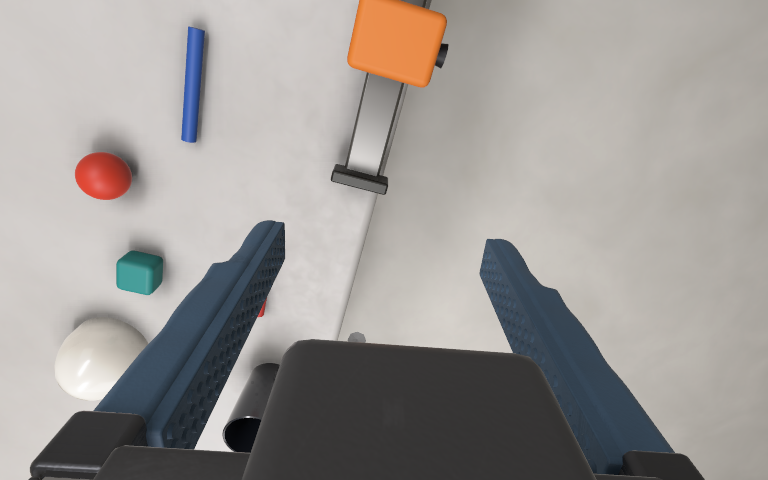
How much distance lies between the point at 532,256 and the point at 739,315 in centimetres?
87.0

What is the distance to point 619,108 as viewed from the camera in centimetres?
126.0

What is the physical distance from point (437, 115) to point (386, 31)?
91.7cm

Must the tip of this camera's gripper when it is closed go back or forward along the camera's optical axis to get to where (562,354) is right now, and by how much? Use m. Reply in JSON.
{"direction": "back", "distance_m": 0.066}

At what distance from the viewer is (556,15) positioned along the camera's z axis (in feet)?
3.79

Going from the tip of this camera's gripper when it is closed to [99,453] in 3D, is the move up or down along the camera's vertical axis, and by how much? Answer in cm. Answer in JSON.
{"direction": "down", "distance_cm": 3.0}

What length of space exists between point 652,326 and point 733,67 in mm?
930

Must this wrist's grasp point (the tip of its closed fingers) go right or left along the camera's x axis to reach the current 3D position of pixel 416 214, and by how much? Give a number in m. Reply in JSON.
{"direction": "right", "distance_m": 0.111}

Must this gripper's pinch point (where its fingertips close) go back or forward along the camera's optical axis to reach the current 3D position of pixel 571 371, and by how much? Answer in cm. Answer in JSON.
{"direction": "back", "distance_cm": 7.2}

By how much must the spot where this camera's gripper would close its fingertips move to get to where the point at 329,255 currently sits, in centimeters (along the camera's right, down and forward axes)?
(-7.9, 1.9, 43.0)

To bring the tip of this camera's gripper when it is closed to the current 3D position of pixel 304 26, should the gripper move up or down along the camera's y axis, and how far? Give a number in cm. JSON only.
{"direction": "up", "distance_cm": 24.9}

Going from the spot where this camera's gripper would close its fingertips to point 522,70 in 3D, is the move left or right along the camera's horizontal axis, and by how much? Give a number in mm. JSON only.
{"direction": "right", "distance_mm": 408}

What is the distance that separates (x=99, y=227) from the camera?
58.0cm

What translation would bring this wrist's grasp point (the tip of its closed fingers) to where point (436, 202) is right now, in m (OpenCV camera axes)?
(0.177, -0.130, 1.220)

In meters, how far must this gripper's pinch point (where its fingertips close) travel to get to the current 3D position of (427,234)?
1.28

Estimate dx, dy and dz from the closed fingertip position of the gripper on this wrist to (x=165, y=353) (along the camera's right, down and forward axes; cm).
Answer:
(-4.8, 2.1, -7.9)

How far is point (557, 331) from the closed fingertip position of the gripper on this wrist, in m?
0.08

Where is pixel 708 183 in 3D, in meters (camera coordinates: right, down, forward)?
(1.070, -0.186, 1.359)

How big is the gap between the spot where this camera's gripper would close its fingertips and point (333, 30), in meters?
0.40

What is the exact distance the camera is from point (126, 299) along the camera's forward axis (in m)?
0.63
